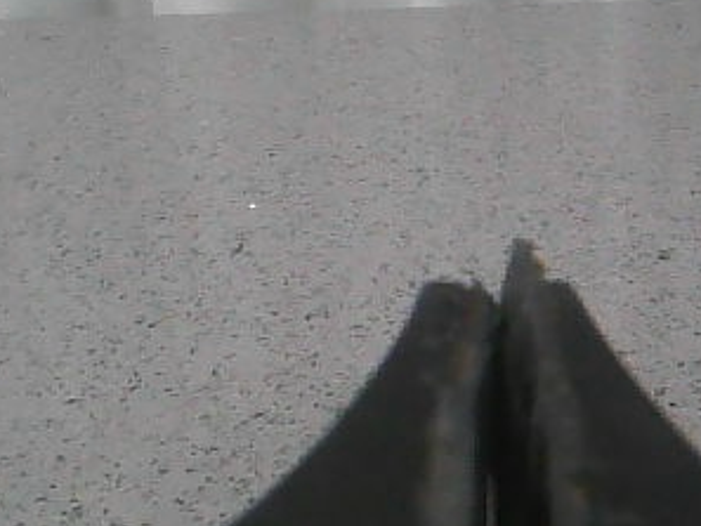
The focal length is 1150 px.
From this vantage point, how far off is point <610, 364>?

~10.0 cm.

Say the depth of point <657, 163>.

~54.7 cm.

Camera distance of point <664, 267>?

~46.7 cm.

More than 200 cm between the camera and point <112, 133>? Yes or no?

No.

